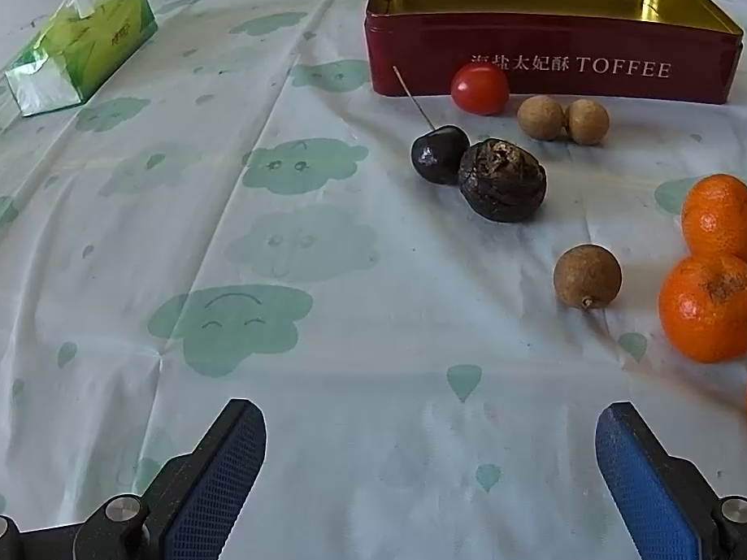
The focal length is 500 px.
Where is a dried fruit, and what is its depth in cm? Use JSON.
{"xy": [586, 275], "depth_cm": 16.9}
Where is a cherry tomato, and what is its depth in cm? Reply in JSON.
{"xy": [477, 88], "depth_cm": 25.0}
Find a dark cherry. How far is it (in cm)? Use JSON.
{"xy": [436, 154], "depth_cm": 21.7}
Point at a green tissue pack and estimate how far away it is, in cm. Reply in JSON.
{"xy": [102, 19], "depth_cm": 33.3}
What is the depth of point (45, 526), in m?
0.13
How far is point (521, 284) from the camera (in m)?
0.19
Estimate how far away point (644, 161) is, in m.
0.24
